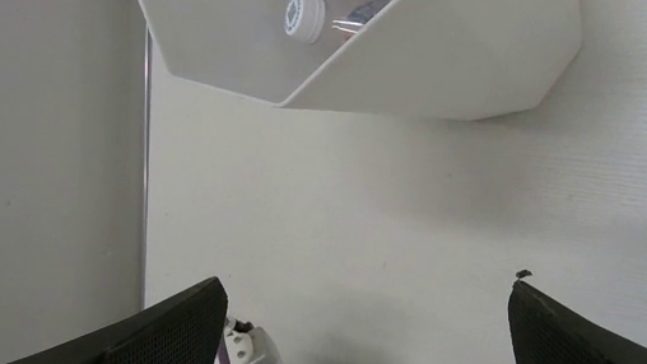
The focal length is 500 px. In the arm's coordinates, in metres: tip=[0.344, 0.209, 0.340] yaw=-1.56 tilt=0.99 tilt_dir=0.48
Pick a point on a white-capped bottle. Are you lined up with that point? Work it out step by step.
White-capped bottle: at (316, 19)
Spot straight below the gripper: (598, 243)
Error right in the picture ≈ -0.130 m
Error up in the picture ≈ 0.145 m
Picture right, in the arm's axes = (cos(yaw), sin(yaw)) = (cos(-1.56), sin(-1.56)) = (0.011, -1.000)
Picture up, in the arm's axes = (-sin(yaw), cos(yaw)) = (1.000, 0.011)
Move = error right · picture right + error up · picture up = -0.130 · (0.011, -1.000) + 0.145 · (1.000, 0.011) = (0.144, 0.132) m
New position = tip + move = (0.344, 0.209) + (0.144, 0.132) = (0.488, 0.341) m
Length of the move = √(0.144² + 0.132²) = 0.195 m
Lined up (within 0.02 m)? 0.195 ≥ 0.02, so no
